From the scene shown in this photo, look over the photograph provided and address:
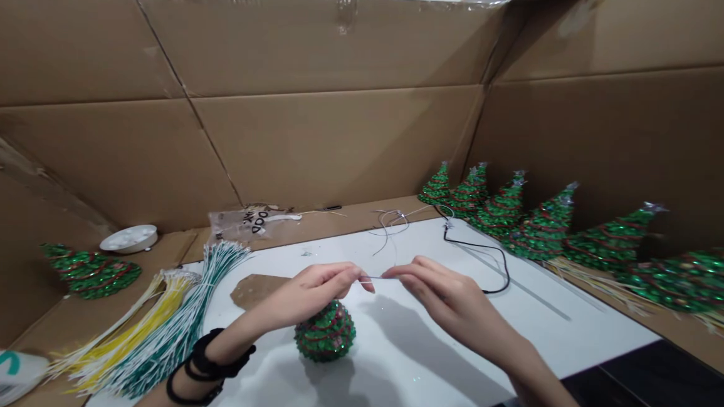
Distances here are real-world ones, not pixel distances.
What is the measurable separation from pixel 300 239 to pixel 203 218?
32.4 cm

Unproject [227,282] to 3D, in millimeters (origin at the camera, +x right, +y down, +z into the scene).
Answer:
(-298, 235, 395)

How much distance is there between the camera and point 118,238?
42.0 centimetres

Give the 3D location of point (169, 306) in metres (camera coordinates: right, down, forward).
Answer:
(-0.362, 0.261, 0.318)

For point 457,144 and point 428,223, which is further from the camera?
point 457,144

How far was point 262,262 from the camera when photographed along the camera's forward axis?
0.453 meters

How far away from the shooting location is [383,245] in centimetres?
54.0

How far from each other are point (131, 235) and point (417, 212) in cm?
83.0

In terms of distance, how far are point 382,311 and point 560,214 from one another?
425 mm

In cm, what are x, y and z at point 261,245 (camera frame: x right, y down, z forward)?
(-27.2, 15.2, 49.3)

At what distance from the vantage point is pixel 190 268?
42.1cm

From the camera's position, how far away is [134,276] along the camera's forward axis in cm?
37.2

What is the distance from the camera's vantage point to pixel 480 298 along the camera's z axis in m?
0.202

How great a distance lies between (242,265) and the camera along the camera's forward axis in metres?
0.442

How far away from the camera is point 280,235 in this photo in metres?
0.535

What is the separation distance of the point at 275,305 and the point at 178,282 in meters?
0.355

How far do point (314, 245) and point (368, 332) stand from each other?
0.267 meters

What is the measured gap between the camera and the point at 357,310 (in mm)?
368

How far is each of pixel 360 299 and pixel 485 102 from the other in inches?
29.10
